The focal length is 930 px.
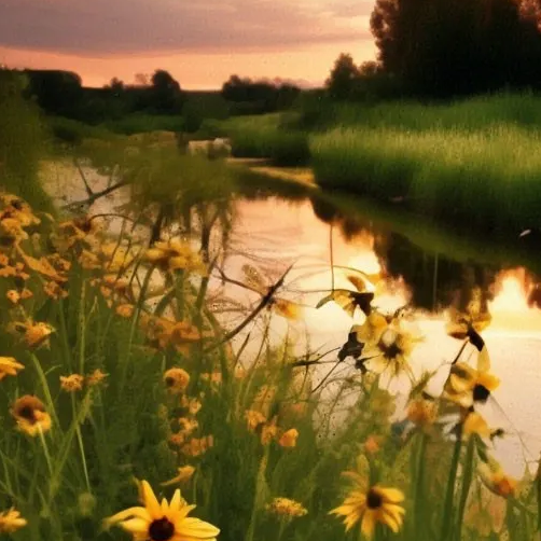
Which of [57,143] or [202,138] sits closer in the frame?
[57,143]

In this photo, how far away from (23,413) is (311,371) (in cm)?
159

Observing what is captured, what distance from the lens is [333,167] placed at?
12283 mm

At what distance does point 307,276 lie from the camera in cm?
493

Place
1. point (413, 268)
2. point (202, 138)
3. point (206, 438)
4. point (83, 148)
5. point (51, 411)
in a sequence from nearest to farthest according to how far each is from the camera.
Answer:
point (51, 411), point (206, 438), point (413, 268), point (83, 148), point (202, 138)

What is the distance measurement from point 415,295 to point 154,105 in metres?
7.53

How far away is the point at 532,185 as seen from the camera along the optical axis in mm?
7398

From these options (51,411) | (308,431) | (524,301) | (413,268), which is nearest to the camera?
(51,411)

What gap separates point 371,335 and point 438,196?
25.3 ft

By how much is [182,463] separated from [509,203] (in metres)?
6.53

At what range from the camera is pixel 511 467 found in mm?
2630

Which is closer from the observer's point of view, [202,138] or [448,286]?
[448,286]

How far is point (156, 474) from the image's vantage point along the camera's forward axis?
1416 millimetres

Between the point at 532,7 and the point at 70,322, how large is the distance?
66.3 ft

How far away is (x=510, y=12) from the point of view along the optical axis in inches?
764

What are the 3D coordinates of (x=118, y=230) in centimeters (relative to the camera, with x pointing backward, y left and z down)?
(-547, 86, -22)

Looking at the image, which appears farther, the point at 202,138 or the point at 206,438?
the point at 202,138

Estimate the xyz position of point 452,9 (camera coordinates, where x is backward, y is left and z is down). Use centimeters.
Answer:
(-1961, -375, -533)

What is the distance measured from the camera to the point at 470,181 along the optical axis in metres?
8.31

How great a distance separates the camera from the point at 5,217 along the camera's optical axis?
1937 mm

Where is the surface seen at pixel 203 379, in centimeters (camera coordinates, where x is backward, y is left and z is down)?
(-178, 13, 21)

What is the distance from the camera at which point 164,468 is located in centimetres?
143

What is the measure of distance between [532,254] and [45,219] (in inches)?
161
